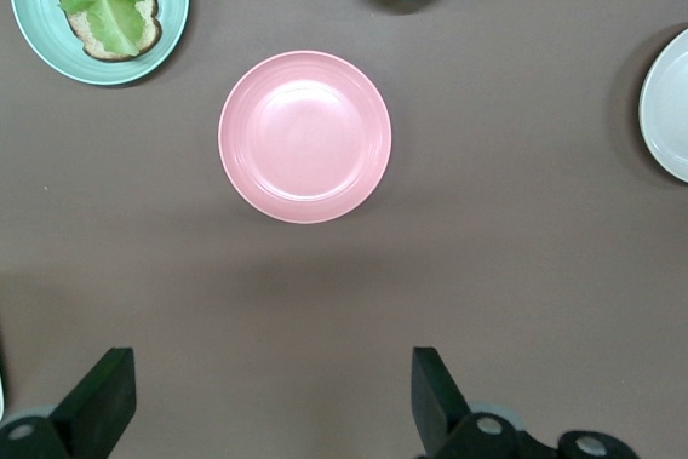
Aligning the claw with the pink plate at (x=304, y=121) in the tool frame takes 1.0 cm right and 9.7 cm up.
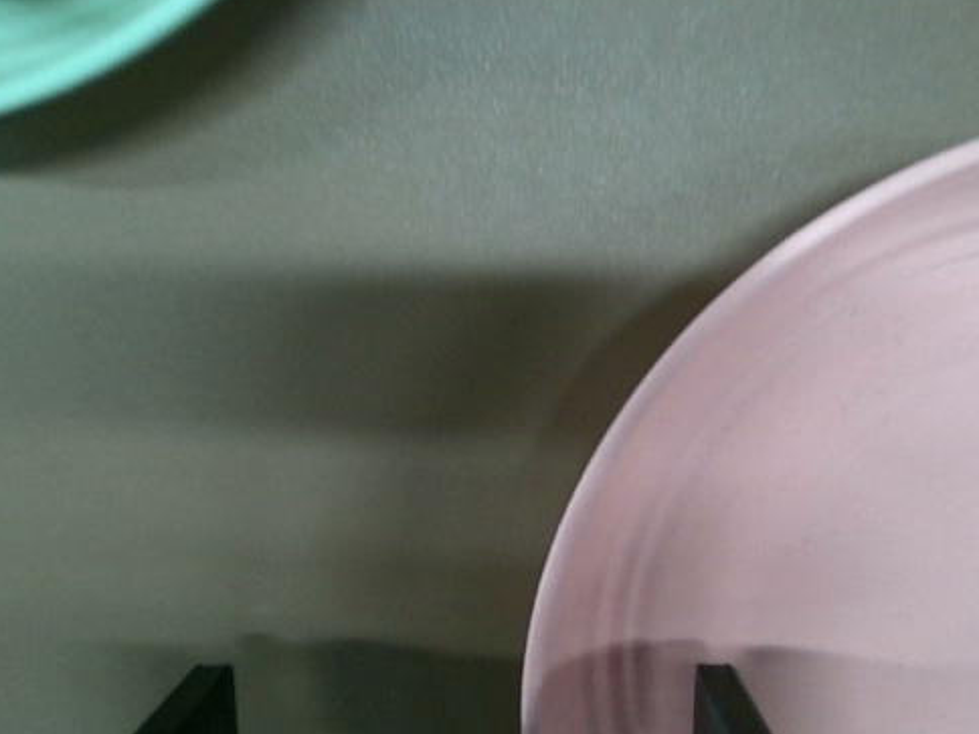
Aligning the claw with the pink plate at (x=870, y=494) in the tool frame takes 7.4 cm right and 4.5 cm up.
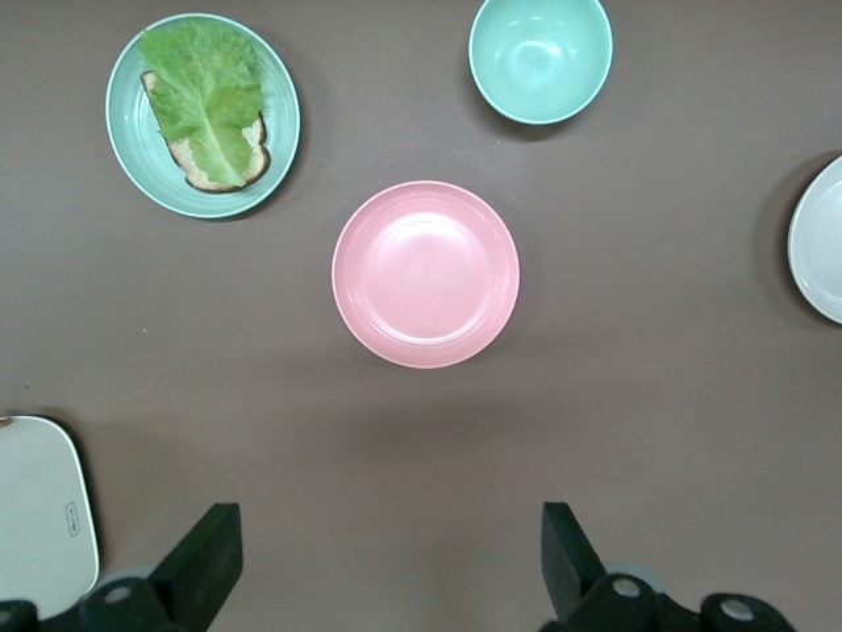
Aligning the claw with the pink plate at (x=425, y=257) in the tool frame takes 1.0 cm right and 9.7 cm up.
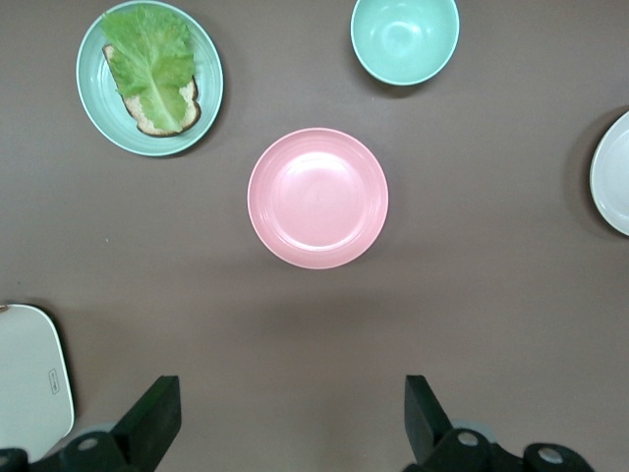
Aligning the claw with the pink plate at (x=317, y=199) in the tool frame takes 1.0 cm right and 8.7 cm up.
